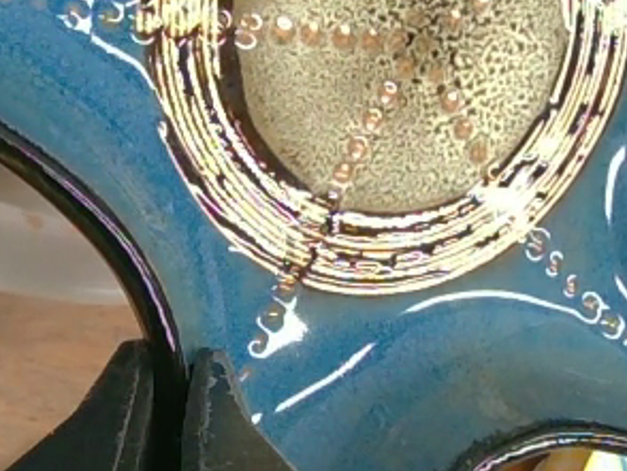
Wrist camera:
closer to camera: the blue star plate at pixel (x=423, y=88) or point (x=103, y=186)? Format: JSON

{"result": "point (x=103, y=186)"}

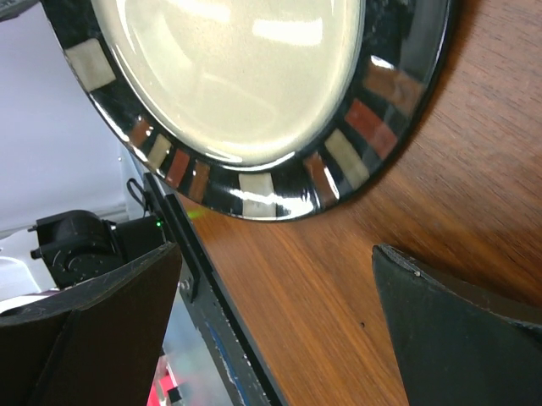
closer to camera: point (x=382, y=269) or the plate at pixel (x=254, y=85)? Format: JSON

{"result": "point (x=382, y=269)"}

